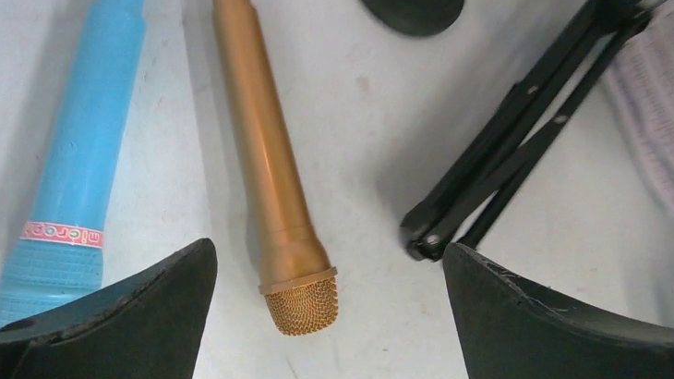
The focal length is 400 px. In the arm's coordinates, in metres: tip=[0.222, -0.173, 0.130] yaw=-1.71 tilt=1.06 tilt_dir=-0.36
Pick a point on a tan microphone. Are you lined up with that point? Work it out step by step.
Tan microphone: at (296, 269)
Where the gripper would land if it went straight down: (274, 256)
Gap right in the picture ≈ 0.012 m
Gap up in the picture ≈ -0.007 m
Picture right, in the arm's axes = (cos(yaw), sin(yaw)) = (cos(-1.71), sin(-1.71)) = (-0.139, -0.990)
Picture up, in the arm's axes = (-sin(yaw), cos(yaw)) = (0.990, -0.139)
Move = gap right · picture right + gap up · picture up = 0.012 · (-0.139, -0.990) + (-0.007) · (0.990, -0.139) = (-0.009, -0.011) m
Goal = tip + move = (0.222, -0.173) + (-0.009, -0.011) = (0.213, -0.184) m
Distance to move = √((-0.009)² + (-0.011)²) = 0.014 m
Lined up (within 0.02 m)? 0.014 < 0.02, so yes
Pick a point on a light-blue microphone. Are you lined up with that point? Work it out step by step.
Light-blue microphone: at (52, 273)
Where the gripper would land if it went straight down: (274, 256)
Gap right in the picture ≈ -0.109 m
Gap up in the picture ≈ -0.008 m
Picture right, in the arm's axes = (cos(yaw), sin(yaw)) = (cos(-1.71), sin(-1.71)) = (-0.139, -0.990)
Picture up, in the arm's axes = (-sin(yaw), cos(yaw)) = (0.990, -0.139)
Move = gap right · picture right + gap up · picture up = -0.109 · (-0.139, -0.990) + (-0.008) · (0.990, -0.139) = (0.007, 0.109) m
Goal = tip + move = (0.222, -0.173) + (0.007, 0.109) = (0.229, -0.064) m
Distance to move = √(0.007² + 0.109²) = 0.109 m
Lined up (within 0.02 m)? 0.109 ≥ 0.02, so no
